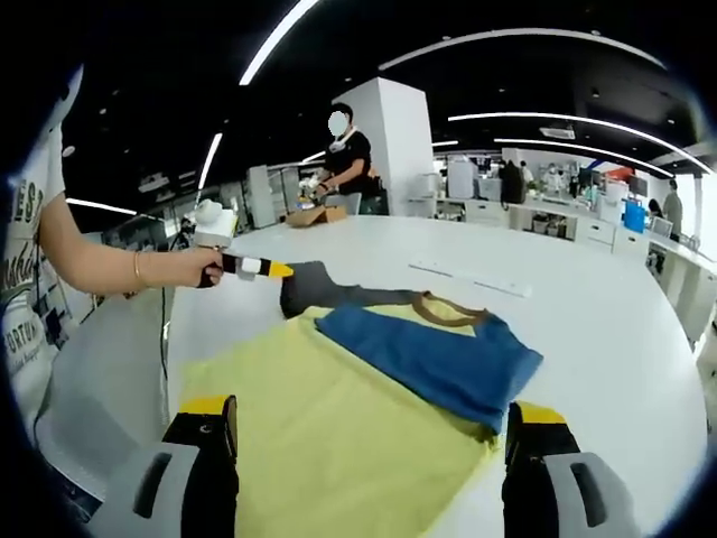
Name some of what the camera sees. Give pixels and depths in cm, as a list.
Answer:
- blue panel (431, 356): 27.4 cm
- yellow cloth (336, 420): 21.0 cm
- sheet (465, 276): 48.6 cm
- sleeve (319, 289): 44.6 cm

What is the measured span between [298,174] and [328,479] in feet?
20.057

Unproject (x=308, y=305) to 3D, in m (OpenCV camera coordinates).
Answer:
(-0.110, 0.026, 0.424)

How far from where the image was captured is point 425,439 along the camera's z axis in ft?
0.590

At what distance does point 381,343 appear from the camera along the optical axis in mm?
310

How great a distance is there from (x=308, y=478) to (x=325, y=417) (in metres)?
0.070

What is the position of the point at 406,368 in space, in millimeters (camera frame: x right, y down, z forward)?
(43, 89, 264)

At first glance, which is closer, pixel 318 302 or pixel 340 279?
pixel 318 302

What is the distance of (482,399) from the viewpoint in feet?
0.651

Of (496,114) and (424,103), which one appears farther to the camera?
(496,114)

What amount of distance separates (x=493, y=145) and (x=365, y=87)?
4567 mm

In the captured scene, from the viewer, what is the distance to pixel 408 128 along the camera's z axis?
251.2 cm

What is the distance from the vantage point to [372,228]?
3.576ft

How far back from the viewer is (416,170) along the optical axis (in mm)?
2797

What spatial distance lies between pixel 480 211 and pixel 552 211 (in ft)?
2.456

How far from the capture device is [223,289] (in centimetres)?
58.1

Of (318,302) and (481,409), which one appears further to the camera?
(318,302)

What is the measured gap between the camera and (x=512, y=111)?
2.926m
